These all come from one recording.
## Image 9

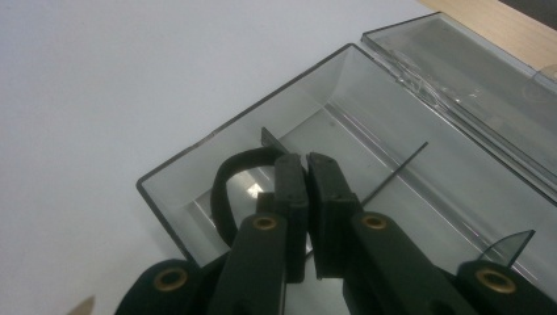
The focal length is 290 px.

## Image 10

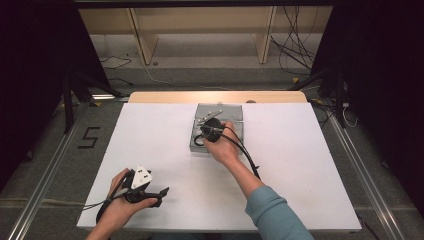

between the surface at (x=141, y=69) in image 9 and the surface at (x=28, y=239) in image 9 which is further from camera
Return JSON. {"estimate": "surface at (x=141, y=69) in image 9"}
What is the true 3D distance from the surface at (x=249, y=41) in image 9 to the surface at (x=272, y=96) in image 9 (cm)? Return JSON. {"estimate_cm": 9.7}
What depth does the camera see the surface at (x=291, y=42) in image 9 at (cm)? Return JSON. {"estimate_cm": 20.7}
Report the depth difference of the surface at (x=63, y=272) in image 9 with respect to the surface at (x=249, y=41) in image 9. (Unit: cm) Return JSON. {"estimate_cm": -7.2}
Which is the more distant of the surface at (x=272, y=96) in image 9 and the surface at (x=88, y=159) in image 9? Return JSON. {"estimate": "surface at (x=88, y=159) in image 9"}
